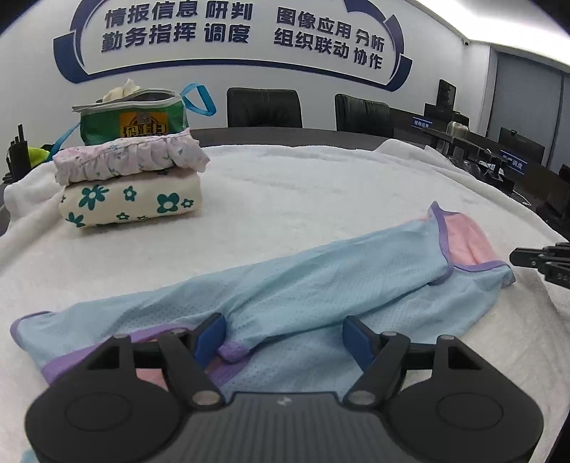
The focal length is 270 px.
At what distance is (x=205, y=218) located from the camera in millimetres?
279

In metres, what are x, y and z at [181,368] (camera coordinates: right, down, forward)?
(-0.032, 0.034, 0.072)

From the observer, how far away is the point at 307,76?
2.252 m

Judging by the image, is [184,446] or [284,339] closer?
[184,446]

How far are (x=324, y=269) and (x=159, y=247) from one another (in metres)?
0.152

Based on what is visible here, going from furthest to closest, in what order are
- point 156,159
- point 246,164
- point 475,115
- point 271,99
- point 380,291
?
point 475,115, point 271,99, point 246,164, point 156,159, point 380,291

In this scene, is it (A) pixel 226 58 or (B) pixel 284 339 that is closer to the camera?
(B) pixel 284 339

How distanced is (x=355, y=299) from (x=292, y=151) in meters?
0.454

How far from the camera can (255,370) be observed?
0.415 feet

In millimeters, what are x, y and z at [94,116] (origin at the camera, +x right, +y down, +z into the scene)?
(-438, -325, 428)

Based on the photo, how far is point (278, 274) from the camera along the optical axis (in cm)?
17.7

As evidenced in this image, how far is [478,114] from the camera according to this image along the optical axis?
2849 mm

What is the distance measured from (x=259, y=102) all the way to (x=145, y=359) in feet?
5.531

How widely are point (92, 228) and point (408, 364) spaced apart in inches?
12.58

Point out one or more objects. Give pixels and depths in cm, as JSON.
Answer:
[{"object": "green bag", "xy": [135, 118], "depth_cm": 47.3}, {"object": "light blue garment", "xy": [321, 281], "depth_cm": 17.6}, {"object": "white towel", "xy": [303, 185], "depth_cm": 39.0}]

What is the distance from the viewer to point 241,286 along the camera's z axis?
168 millimetres

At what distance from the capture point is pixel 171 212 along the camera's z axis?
262mm

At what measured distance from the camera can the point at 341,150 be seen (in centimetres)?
60.9
